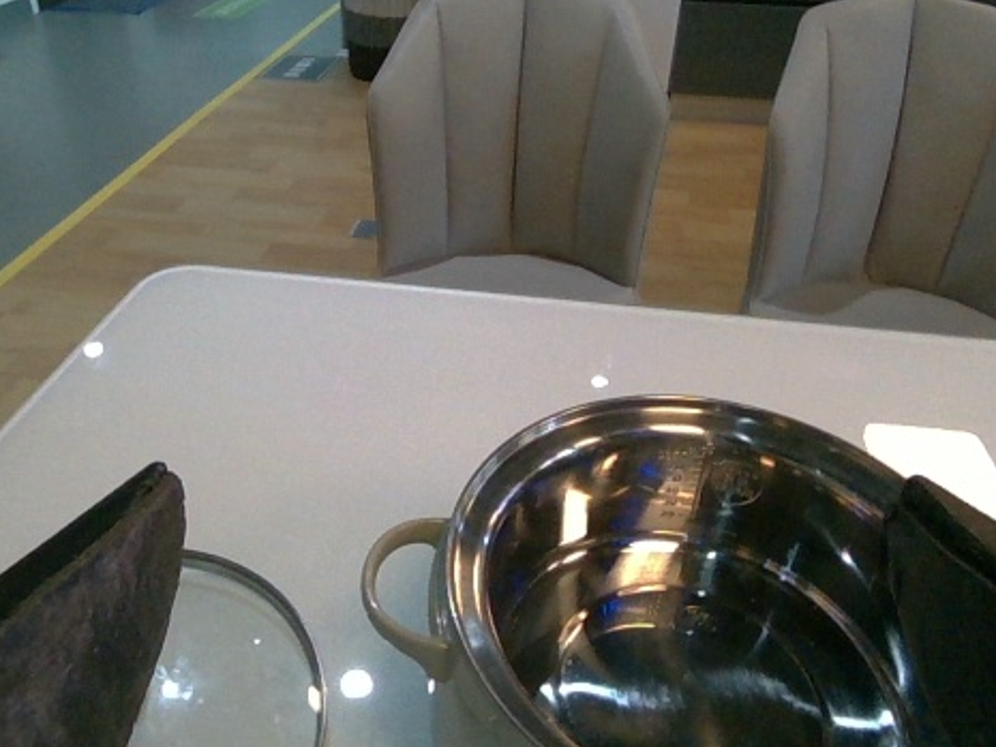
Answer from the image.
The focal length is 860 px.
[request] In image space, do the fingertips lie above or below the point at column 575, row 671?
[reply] above
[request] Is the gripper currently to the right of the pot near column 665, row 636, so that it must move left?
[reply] no
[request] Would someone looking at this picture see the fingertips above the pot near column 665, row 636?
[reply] yes
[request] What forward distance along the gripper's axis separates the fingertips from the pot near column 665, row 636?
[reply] 225 millimeters
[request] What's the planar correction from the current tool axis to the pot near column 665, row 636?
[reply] right 103 millimeters, down 297 millimeters
